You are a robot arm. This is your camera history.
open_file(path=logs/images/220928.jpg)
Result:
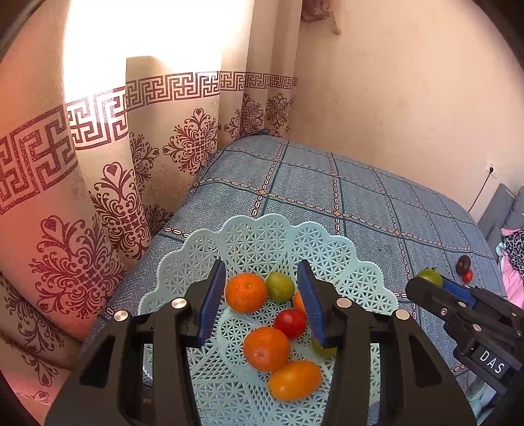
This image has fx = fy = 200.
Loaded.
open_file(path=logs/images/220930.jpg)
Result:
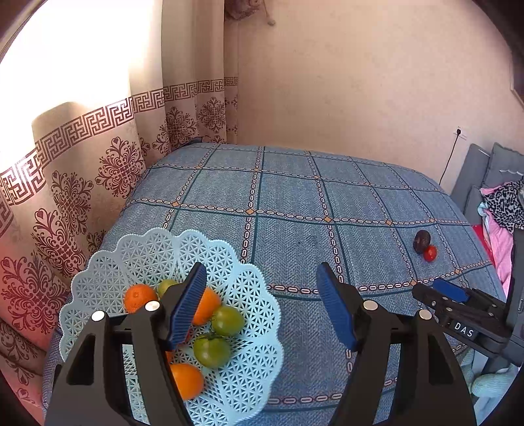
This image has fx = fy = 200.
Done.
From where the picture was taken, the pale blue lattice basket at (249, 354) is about 0.146 m away.
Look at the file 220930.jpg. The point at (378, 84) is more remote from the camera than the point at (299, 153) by 0.292 m.
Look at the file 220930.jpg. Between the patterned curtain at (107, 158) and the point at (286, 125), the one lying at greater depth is the point at (286, 125).
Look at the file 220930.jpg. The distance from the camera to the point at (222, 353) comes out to 0.140 m.
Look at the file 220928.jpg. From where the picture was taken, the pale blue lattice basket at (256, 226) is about 0.208 m away.
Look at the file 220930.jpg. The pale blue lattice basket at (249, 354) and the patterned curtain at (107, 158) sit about 0.407 m from each other.
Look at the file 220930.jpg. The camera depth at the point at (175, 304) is 0.076 m.
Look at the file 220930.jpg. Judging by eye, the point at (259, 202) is 0.337 m from the camera.
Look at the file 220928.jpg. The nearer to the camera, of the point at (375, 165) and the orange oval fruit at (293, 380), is the orange oval fruit at (293, 380).
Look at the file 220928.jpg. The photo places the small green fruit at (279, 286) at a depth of 0.186 m.
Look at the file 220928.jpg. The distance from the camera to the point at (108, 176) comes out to 0.154 m.
